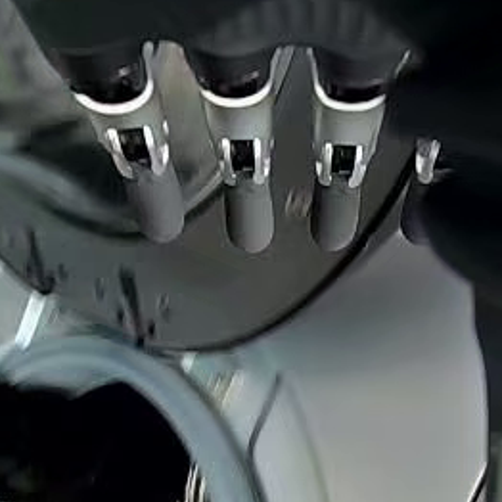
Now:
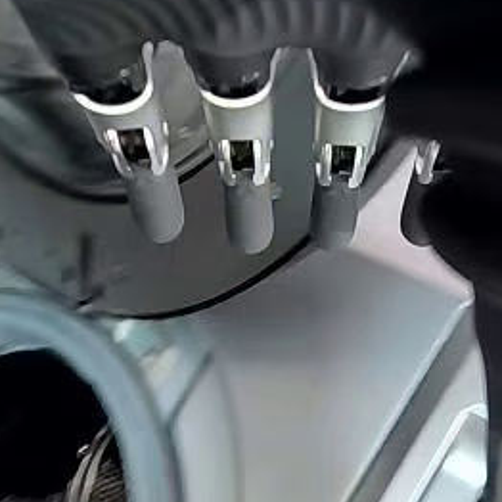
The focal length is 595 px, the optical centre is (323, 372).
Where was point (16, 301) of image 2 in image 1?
[86, 342]
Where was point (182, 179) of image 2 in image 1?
[212, 200]
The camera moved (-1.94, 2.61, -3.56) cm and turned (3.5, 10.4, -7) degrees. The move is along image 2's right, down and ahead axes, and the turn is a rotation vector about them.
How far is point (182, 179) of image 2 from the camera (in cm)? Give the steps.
Match in image 1: (212, 200)
Lens distortion: small
Corrected for the turn = (212, 200) rotated by (-3.5, -10.4, 7) degrees = (119, 212)
Disparity in x = 119 - 182 = -63 px
Pixels from centre = 119 - 323 = -204 px
Depth = (focal length * move right - pixels from centre * move ahead) / disparity = (595 * (-1.94) - (-204) * (-3.56)) / (-63) = (-1154.3 - 726.24) / (-63) = -1880.54 / (-63) = 29.8 cm
